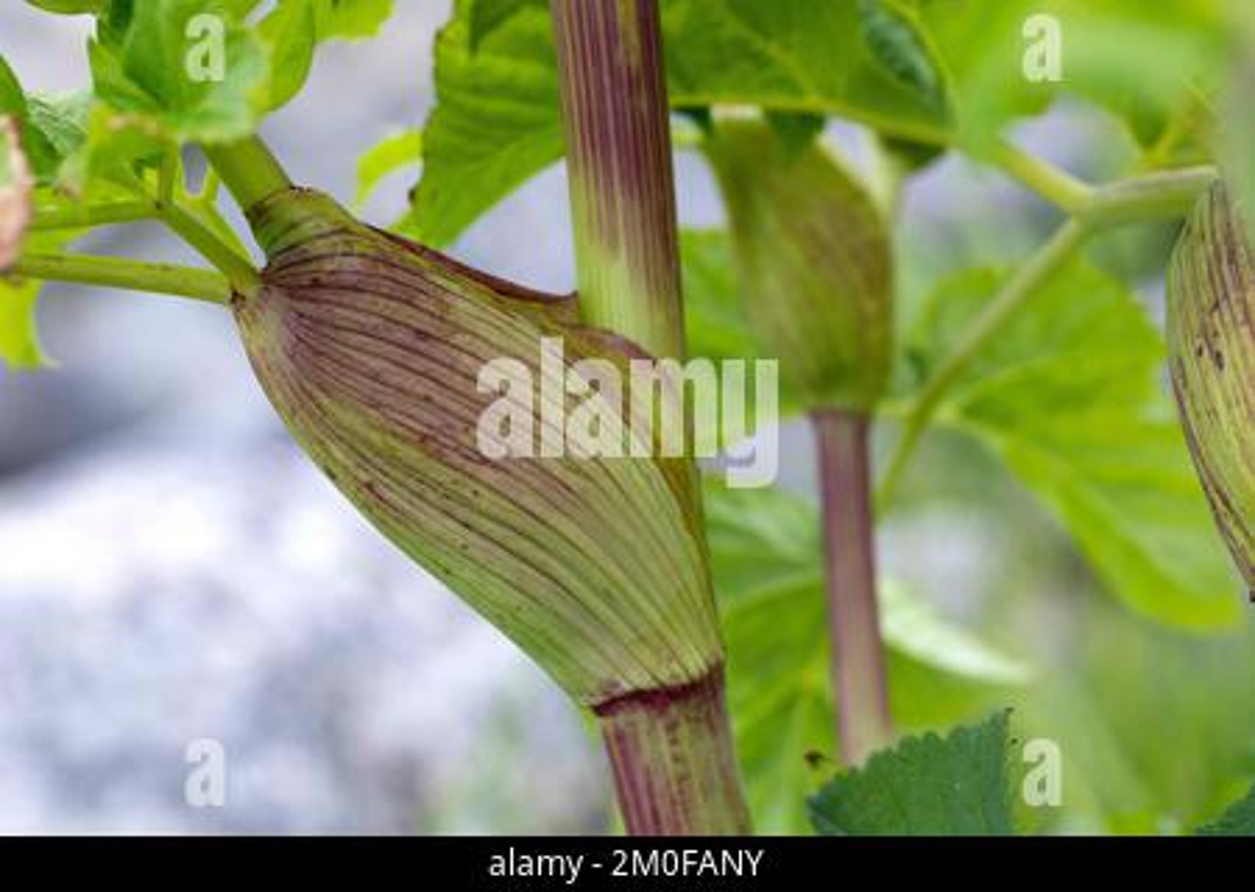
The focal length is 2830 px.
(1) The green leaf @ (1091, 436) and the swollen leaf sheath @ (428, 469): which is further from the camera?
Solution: Seen from the camera, of the green leaf @ (1091, 436) and the swollen leaf sheath @ (428, 469) the further one is the green leaf.
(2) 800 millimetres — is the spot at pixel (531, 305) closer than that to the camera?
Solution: Yep
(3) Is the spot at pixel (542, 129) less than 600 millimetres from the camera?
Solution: Yep
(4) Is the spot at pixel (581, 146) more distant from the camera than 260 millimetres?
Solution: Yep
